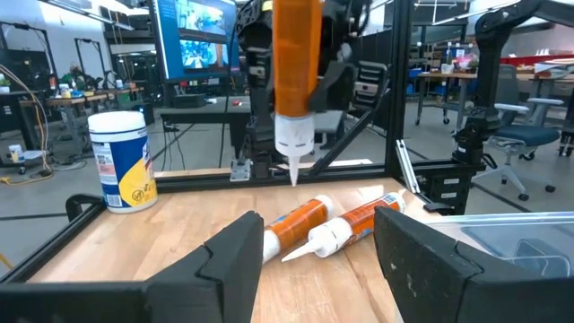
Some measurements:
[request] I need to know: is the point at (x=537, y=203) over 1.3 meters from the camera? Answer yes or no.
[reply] Yes.
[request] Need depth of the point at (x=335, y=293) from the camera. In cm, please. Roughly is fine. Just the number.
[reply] 39
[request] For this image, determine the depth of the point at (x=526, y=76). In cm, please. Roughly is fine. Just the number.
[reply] 315
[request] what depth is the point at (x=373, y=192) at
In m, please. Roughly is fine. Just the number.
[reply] 0.71
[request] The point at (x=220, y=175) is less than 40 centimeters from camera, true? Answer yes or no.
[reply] No.
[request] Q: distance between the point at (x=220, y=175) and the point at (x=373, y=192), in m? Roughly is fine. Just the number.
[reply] 0.41
